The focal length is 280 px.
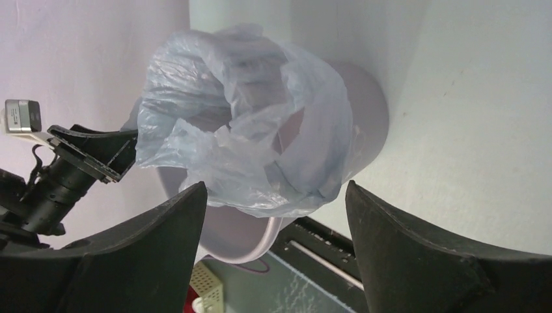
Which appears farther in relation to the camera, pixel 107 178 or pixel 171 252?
pixel 107 178

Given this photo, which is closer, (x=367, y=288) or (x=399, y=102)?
(x=367, y=288)

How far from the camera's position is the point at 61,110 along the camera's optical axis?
622 millimetres

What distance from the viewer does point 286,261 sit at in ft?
2.19

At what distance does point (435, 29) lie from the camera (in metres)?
0.35

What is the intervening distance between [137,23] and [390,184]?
2.223ft

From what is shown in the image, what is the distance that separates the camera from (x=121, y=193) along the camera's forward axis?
78.2 centimetres

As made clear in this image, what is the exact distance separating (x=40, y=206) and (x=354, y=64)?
48.5 cm

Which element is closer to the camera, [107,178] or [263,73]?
[263,73]

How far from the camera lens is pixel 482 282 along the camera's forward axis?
5.0 cm

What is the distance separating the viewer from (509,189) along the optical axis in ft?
1.10

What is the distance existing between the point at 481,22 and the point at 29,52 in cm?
77.1

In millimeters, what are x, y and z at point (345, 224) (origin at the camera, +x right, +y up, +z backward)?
(125, -127, -524)

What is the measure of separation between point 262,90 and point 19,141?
0.64 meters

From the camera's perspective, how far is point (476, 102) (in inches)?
13.34

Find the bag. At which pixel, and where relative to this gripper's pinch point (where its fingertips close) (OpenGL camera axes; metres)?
(240, 117), offset (-0.028, 0.048, -0.073)

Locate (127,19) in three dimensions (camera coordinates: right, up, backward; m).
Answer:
(-0.357, 0.324, -0.657)

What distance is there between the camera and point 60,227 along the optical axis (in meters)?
0.40

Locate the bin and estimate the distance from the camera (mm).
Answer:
(368, 110), 412 mm
